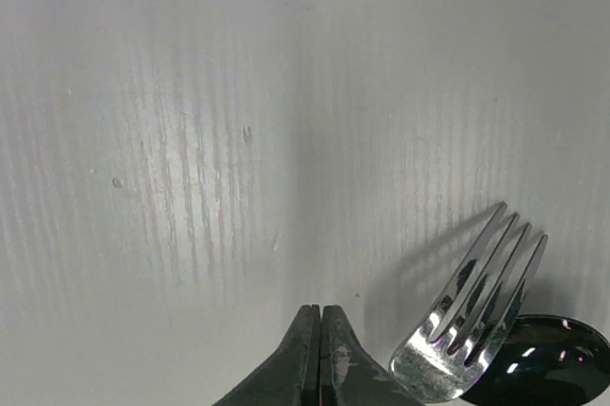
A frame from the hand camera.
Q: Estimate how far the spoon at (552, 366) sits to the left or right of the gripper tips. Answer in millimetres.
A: right 73 millimetres
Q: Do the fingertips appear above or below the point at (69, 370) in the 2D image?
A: above
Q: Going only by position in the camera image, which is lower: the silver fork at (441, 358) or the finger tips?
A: the silver fork at (441, 358)
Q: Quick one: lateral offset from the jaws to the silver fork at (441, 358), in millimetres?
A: right 38 millimetres
